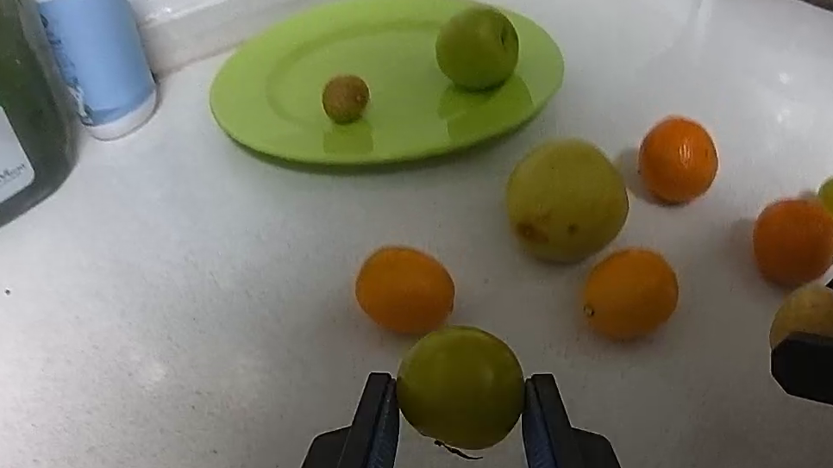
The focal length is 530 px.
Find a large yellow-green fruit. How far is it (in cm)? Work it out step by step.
Location: (566, 200)
Edge pixels: (518, 240), (612, 162)
Apparent size = √((612 - 518)² + (240 - 162)²) = 122 px
Actual size ≈ 4.9 cm
Depth = focal length × actual size / apparent size = 530 × 4.9 / 122 = 21.3 cm
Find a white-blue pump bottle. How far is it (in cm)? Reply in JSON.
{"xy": [94, 32], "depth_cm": 24.4}
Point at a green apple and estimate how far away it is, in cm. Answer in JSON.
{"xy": [477, 48], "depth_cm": 28.0}
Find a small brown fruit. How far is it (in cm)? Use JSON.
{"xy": [346, 99], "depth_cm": 27.4}
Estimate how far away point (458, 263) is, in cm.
22.4
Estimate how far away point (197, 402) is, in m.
0.177
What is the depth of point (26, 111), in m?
0.228
